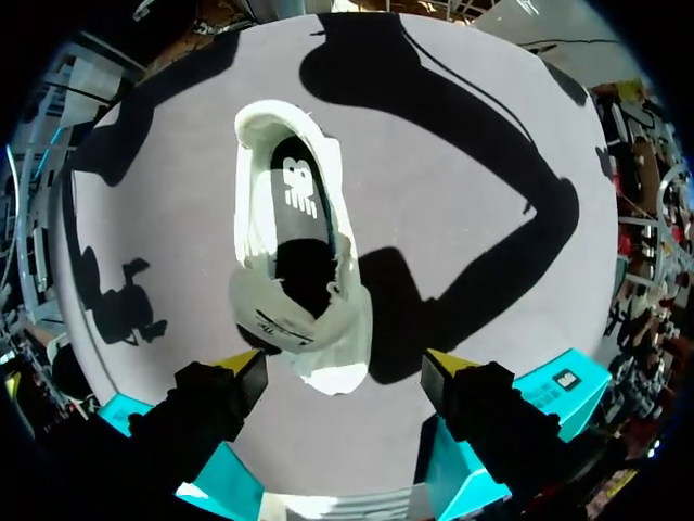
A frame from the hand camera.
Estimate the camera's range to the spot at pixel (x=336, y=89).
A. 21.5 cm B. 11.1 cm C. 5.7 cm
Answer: A
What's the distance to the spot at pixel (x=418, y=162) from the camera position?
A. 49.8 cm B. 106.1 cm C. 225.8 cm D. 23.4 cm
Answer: D
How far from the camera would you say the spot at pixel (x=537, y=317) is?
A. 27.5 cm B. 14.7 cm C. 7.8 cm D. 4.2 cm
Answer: A
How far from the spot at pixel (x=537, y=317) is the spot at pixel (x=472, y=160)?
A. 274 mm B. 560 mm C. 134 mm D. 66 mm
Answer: A
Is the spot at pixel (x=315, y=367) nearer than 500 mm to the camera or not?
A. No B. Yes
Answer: B
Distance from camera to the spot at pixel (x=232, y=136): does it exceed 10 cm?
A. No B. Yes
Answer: B
